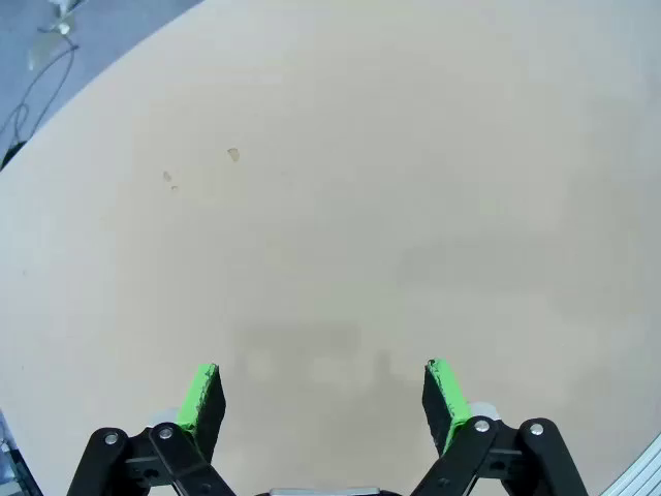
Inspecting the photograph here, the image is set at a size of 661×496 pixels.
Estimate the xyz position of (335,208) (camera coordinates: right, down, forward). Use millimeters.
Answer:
(-2, -42, 264)

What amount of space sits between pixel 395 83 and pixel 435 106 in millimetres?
38

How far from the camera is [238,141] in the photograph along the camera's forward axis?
278mm

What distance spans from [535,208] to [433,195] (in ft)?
0.26

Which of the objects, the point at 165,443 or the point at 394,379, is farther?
the point at 394,379

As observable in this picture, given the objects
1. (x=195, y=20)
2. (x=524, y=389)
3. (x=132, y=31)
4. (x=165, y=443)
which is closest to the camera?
(x=165, y=443)

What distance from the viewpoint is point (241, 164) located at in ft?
0.90

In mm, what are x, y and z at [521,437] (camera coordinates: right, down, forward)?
(51, 47, 87)

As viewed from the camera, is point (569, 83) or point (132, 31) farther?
point (132, 31)

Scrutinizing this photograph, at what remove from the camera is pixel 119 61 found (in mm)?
307

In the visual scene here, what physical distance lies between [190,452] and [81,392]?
0.901 feet

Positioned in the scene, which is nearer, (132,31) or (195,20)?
(195,20)

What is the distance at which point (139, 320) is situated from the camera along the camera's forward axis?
269 millimetres

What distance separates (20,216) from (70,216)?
0.09 m

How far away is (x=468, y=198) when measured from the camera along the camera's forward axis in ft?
0.84

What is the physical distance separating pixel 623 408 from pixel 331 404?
236 millimetres

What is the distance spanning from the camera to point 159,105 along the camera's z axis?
0.29m

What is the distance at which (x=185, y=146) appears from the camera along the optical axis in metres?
0.28

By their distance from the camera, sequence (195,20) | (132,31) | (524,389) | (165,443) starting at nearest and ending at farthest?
(165,443) < (524,389) < (195,20) < (132,31)

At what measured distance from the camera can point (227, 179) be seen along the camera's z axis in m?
0.28

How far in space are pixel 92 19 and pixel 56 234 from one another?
6.259 feet

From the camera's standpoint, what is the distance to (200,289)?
0.27m

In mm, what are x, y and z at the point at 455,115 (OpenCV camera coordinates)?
(91, -118, 262)
